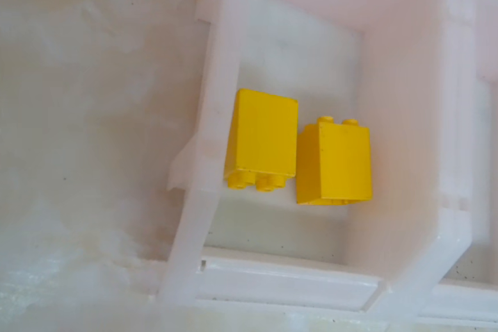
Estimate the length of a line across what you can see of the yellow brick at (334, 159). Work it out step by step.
True size ~ 4.1 cm
Edge pixels: (334, 122), (334, 204)
Apparent size = 204 - 122 = 82 px
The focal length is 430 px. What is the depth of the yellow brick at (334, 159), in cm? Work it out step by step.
Distance = focal length * true size / apparent size = 430 * 4.1 / 82 = 21.5 cm
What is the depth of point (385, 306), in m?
0.225
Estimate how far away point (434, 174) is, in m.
0.204
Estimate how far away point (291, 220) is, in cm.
24.9
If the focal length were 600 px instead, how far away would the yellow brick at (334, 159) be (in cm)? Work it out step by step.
Distance = focal length * true size / apparent size = 600 * 4.1 / 82 = 30.0 cm
